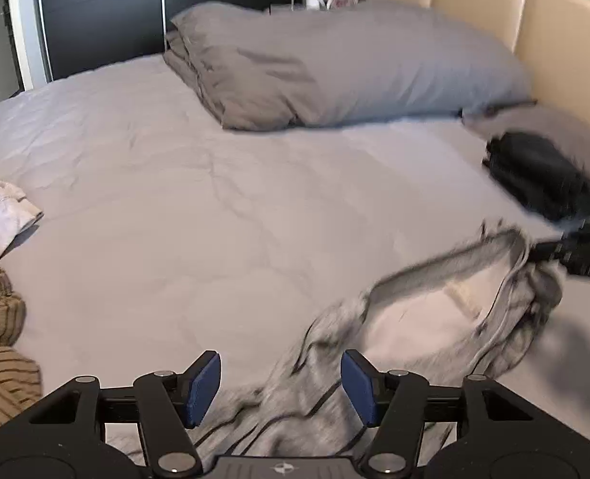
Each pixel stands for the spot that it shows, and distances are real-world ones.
Q: Quick check: how far is the spot at (131, 222) from the spot at (560, 152)? A rough figure will do.
A: 31 inches.
Q: If you measured from the camera, would the spot at (251, 315) or the spot at (54, 416) be closer?
A: The spot at (54, 416).
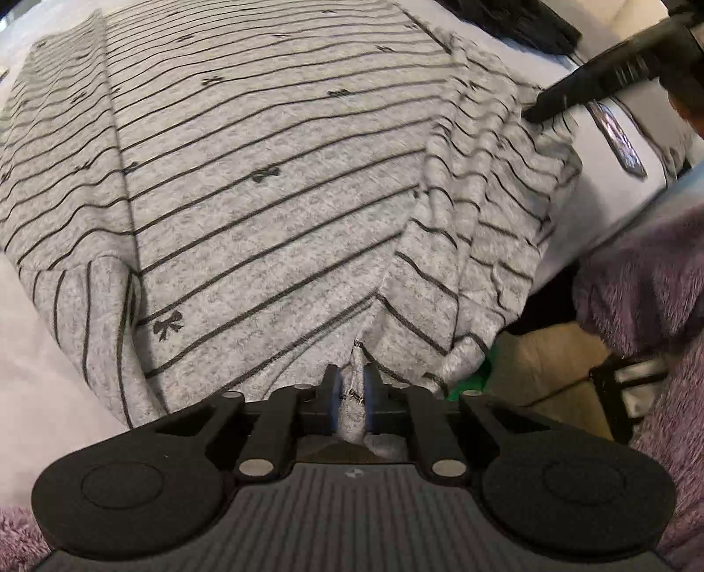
Q: Quick check: how far is the spot at (78, 240) from the spot at (472, 334)? A rough figure will do.
A: 9 inches.
Q: If you measured from the camera, would the spot at (472, 334) or the spot at (229, 405) be closer?
A: The spot at (229, 405).
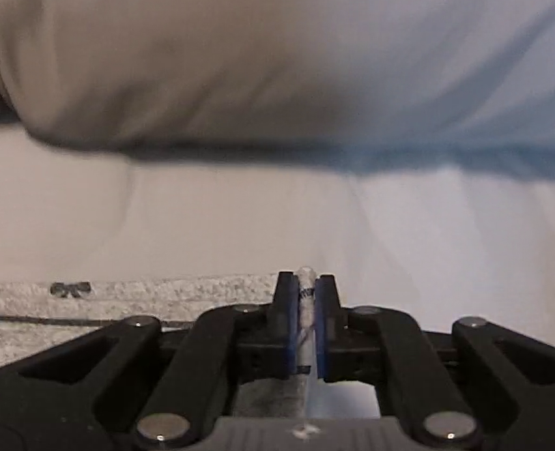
Q: Quick check: how far is the spot at (113, 363) from the spot at (117, 229)? A rough figure will do.
A: 6 inches.
